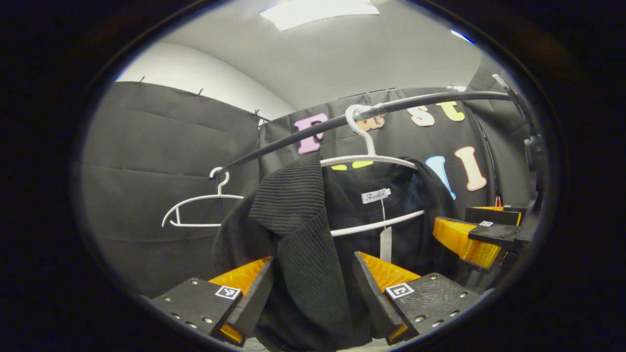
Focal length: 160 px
Prompt: Depth of the black rail at x=430, y=100 from the viewer in centimetres?
Response: 17.1

Prompt: How far away does the spot at x=243, y=149 sit from the point where this was shot in centimetres?
Response: 117.6

Prompt: Hey, which is nearer the camera, the spot at x=235, y=154 or the spot at x=224, y=240?
Response: spot at x=224, y=240

Prompt: Which has more distance from the camera: the spot at x=273, y=165 or the black garment at x=293, y=205?
Response: spot at x=273, y=165

Prompt: how far apart the black rail at x=430, y=100 and the spot at x=235, y=154
I need it in centimetres.
Response: 121.7

